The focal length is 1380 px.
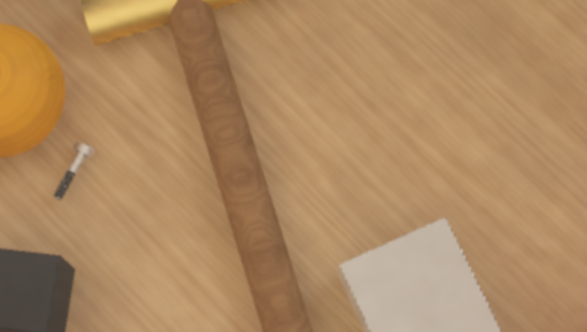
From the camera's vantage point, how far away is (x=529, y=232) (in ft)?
2.43

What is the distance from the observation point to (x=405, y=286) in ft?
2.29

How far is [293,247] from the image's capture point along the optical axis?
29.17 inches

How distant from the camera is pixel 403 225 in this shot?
742 millimetres

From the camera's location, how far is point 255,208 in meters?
0.72

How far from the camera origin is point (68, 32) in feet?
2.53

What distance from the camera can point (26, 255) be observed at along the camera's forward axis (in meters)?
0.70

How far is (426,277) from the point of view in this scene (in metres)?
0.70

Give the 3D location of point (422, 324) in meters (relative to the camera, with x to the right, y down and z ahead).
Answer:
(0.064, 0.079, 0.693)

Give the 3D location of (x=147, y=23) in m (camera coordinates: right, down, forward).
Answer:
(-0.080, -0.078, 0.753)

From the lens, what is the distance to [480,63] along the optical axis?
30.02 inches
